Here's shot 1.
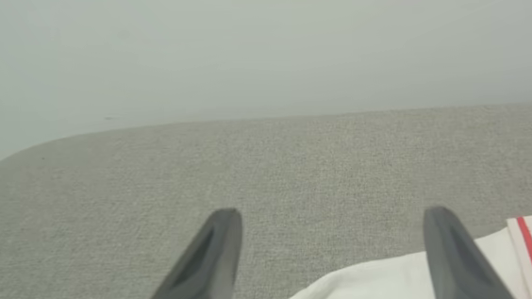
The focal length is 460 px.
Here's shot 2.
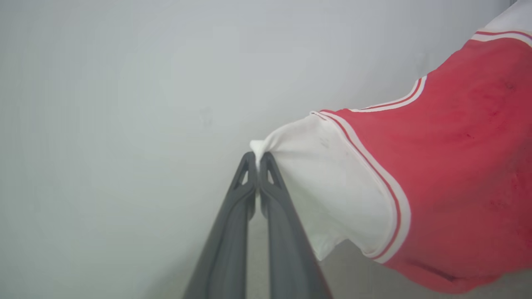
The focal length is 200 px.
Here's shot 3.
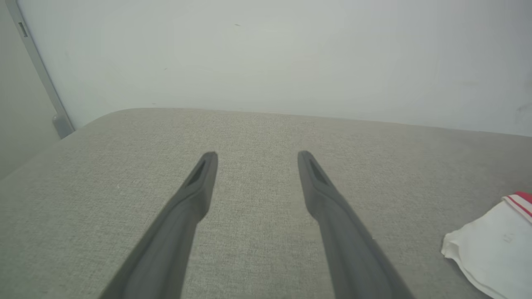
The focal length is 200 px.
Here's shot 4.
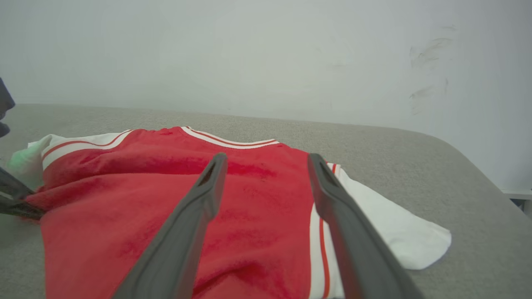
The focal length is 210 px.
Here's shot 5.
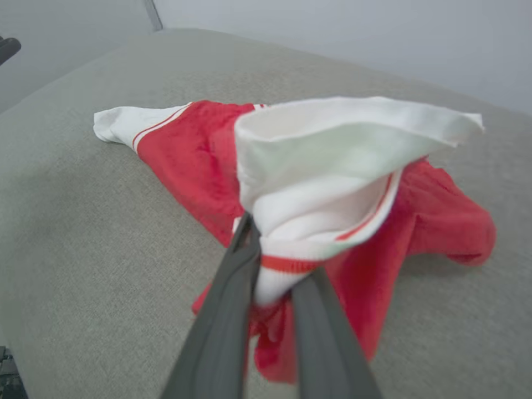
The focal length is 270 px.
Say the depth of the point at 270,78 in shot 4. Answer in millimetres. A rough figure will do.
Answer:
507 mm
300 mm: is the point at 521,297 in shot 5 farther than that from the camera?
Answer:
no
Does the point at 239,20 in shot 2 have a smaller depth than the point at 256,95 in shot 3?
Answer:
yes
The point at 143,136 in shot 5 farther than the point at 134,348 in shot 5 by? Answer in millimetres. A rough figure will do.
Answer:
82 mm
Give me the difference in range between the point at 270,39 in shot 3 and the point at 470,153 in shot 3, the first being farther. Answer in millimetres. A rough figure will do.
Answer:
190 mm
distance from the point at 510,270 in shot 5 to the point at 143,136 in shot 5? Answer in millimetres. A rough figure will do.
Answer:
322 mm
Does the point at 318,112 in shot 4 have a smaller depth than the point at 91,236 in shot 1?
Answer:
no
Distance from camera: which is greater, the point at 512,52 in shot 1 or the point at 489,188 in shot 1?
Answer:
the point at 512,52 in shot 1
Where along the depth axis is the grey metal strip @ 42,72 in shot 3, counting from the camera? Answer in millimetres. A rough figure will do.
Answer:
596 mm
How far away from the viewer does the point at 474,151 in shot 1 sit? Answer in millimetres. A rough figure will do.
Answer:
317 mm
